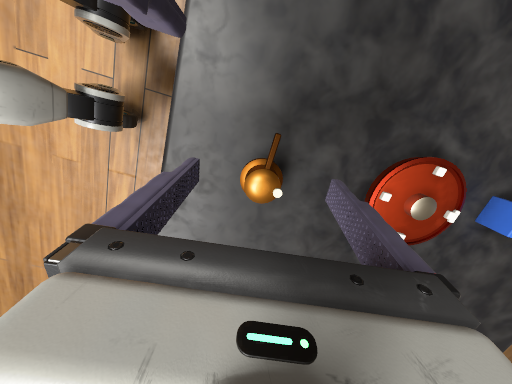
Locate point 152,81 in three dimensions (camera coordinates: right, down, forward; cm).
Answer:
(-47.6, -50.9, 96.5)

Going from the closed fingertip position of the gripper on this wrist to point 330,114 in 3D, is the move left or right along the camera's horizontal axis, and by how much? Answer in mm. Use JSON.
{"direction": "right", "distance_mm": 95}

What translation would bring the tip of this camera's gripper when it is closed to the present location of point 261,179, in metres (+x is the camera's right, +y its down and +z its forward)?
(-0.001, -0.004, 0.056)

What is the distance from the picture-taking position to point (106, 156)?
1080 millimetres

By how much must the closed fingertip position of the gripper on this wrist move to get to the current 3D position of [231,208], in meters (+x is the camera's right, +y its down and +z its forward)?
(-0.048, 0.039, 0.130)

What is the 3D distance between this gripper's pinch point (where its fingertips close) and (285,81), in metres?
0.153

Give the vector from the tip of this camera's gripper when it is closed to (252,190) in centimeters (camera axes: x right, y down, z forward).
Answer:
(-1.3, 1.0, 6.1)

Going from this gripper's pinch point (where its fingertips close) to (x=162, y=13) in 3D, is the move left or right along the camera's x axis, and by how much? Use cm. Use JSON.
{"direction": "left", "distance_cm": 4.9}

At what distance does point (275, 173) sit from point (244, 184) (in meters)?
0.043

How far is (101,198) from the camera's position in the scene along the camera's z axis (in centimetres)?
115.9

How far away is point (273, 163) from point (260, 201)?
5.8 cm

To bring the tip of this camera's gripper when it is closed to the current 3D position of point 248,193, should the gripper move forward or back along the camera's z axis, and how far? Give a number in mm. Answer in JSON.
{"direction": "forward", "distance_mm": 66}

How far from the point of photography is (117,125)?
2.083ft

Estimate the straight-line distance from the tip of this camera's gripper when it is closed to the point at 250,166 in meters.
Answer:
0.090

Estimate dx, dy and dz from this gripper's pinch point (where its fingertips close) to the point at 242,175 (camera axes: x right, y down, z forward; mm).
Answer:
(-28, -12, 91)

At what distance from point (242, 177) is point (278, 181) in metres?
0.057

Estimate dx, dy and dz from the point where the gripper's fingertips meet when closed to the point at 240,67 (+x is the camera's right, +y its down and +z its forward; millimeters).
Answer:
(-28, -148, 62)

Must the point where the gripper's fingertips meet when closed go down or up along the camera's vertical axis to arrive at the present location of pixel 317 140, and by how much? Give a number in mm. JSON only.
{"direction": "up", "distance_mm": 62}

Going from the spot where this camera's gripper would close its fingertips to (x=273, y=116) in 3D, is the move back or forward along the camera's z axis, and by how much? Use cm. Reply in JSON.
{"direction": "forward", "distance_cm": 8.3}

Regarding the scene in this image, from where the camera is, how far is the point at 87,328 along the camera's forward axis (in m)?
0.046
